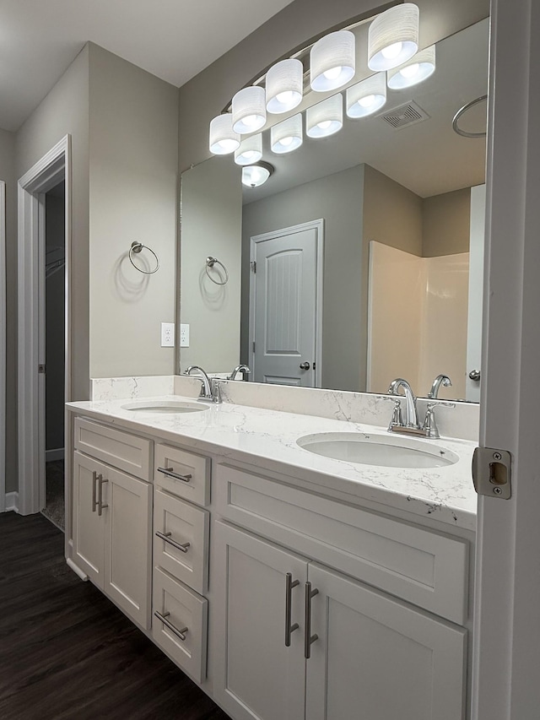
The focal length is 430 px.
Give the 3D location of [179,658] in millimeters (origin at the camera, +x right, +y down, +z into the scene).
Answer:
(-280, 923, 1340)

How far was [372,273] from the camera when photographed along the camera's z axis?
1.55 metres

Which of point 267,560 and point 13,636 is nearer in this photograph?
point 267,560

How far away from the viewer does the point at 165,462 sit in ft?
4.66

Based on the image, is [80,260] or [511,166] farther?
[80,260]

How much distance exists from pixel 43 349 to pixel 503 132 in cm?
295

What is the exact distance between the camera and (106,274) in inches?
83.2

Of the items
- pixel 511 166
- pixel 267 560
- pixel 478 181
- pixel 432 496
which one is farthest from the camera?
pixel 478 181

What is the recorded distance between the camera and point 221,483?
120 cm

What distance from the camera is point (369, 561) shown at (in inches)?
33.9

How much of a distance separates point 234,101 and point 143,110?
2.03ft

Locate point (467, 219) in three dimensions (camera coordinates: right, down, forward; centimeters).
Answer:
(60, -42, 131)

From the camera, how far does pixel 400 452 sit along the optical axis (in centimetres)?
128

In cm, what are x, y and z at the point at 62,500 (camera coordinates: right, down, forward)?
(-147, 99, 307)

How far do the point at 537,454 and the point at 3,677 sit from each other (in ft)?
5.87

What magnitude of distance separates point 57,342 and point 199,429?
11.6 ft

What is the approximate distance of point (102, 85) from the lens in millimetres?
2088

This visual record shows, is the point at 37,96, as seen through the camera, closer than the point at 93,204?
No

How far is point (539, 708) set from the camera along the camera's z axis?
0.55 meters

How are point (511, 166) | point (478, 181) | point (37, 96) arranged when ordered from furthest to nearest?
1. point (37, 96)
2. point (478, 181)
3. point (511, 166)

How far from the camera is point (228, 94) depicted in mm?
2082

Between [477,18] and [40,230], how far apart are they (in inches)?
104

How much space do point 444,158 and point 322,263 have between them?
21.6 inches
